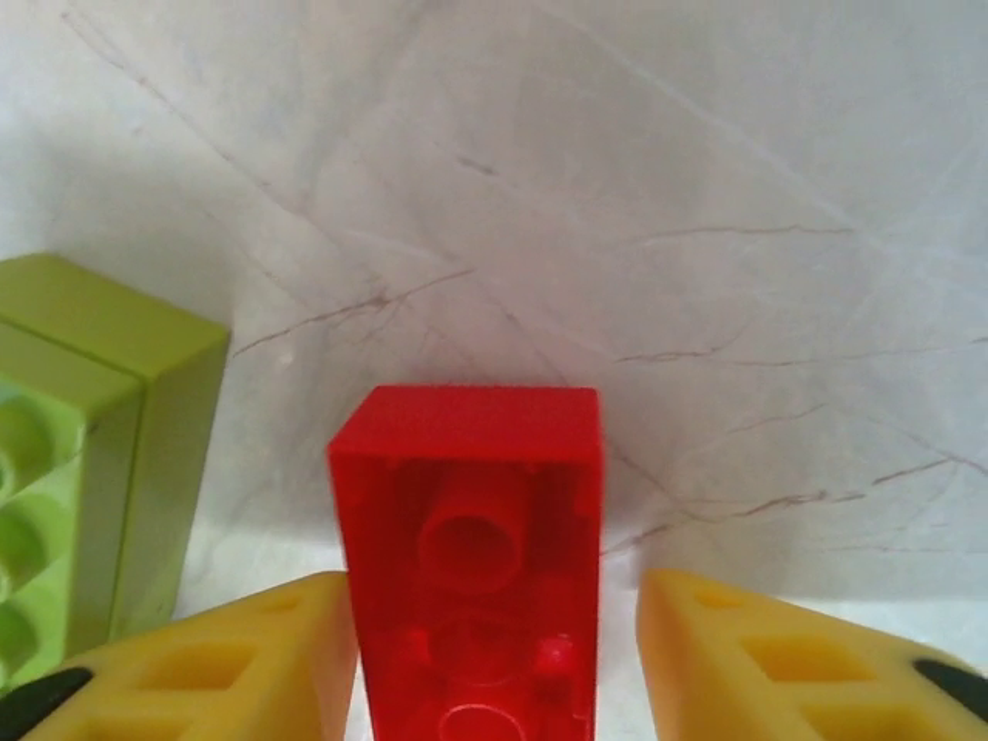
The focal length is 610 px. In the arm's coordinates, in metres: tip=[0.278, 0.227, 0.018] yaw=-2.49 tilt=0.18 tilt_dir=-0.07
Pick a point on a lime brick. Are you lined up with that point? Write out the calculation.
Lime brick: at (77, 463)
Where the gripper would land: (496, 601)
Error right in the picture ≈ -0.044 m
Error up in the picture ≈ 0.033 m
Picture right, in the arm's axes = (cos(yaw), sin(yaw)) = (cos(-2.49), sin(-2.49)) = (-0.795, -0.606)
Picture up, in the arm's axes = (-sin(yaw), cos(yaw)) = (0.606, -0.795)
Move = error right × picture right + error up × picture up = -0.044 × (-0.795, -0.606) + 0.033 × (0.606, -0.795) = (0.055, 0.000) m
New position = tip + move = (0.278, 0.227) + (0.055, 0.000) = (0.333, 0.227) m
Distance to move = √(0.055² + 0.000²) = 0.055 m
Lined up (within 0.02 m)? 0.055 ≥ 0.02, so no
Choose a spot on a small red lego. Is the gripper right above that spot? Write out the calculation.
Small red lego: at (471, 541)
Where the gripper would land: (496, 601)
Error right in the picture ≈ -0.001 m
Error up in the picture ≈ 0.021 m
Picture right, in the arm's axes = (cos(yaw), sin(yaw)) = (cos(-2.49), sin(-2.49)) = (-0.795, -0.606)
Picture up, in the arm's axes = (-sin(yaw), cos(yaw)) = (0.606, -0.795)
Move = error right × picture right + error up × picture up = -0.001 × (-0.795, -0.606) + 0.021 × (0.606, -0.795) = (0.014, -0.016) m
New position = tip + move = (0.278, 0.227) + (0.014, -0.016) = (0.292, 0.211) m
Distance to move = √(0.014² + (-0.016)²) = 0.021 m
Lined up (within 0.02 m)? 0.021 ≥ 0.02, so no
